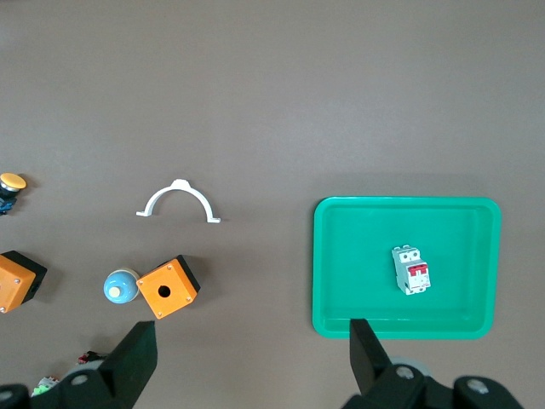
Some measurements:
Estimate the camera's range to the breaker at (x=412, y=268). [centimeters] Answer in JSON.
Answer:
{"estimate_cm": 55.3}
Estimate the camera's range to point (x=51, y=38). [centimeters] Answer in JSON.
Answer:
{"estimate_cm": 58.0}
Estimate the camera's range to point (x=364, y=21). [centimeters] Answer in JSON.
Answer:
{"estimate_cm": 57.0}
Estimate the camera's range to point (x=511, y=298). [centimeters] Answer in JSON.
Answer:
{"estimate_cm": 62.2}
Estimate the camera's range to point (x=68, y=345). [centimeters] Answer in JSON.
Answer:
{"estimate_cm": 64.5}
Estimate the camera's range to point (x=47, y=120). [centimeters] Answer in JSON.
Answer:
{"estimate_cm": 59.7}
